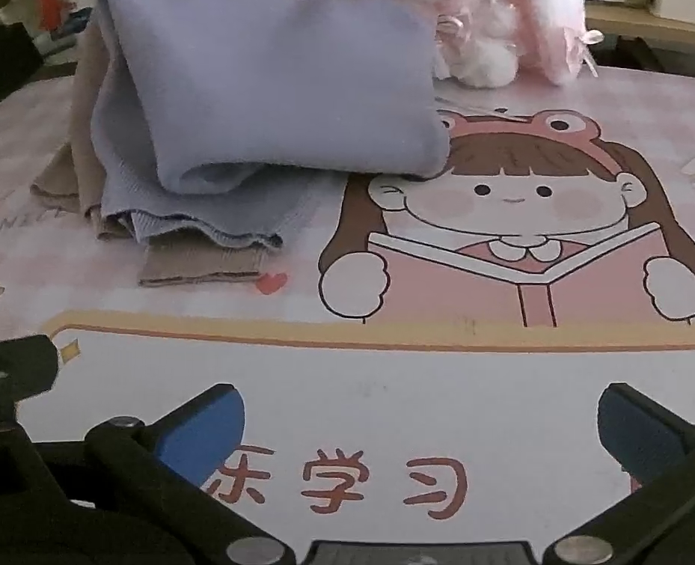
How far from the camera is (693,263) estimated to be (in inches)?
10.07

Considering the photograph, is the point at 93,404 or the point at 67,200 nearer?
the point at 93,404

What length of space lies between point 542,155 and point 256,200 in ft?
0.60

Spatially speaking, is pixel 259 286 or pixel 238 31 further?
pixel 238 31

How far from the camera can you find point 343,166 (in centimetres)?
31.4

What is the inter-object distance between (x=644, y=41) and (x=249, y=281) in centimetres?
42.8

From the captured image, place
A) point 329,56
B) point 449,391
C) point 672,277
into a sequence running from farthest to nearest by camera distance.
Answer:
point 329,56, point 672,277, point 449,391

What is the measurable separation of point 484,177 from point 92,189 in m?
0.25

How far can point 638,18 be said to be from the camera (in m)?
0.43

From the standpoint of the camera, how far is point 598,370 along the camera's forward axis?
21.9cm

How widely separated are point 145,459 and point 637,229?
0.929ft

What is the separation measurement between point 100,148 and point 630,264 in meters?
0.32

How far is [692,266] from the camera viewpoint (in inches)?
10.03

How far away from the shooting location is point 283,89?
316mm

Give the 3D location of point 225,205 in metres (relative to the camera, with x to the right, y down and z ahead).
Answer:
(-0.070, -0.043, 0.311)

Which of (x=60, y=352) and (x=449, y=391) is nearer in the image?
(x=449, y=391)

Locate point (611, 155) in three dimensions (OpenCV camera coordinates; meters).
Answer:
(0.174, -0.084, 0.335)

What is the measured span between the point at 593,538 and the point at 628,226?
26.8 centimetres

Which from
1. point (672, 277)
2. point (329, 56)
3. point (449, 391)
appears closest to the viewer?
point (449, 391)

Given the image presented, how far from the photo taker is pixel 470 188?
12.68 inches

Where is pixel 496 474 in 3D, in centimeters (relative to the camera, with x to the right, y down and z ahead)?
(5.4, 7.2, 19.3)

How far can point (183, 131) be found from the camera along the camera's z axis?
0.958 feet

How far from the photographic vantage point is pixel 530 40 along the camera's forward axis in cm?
38.2
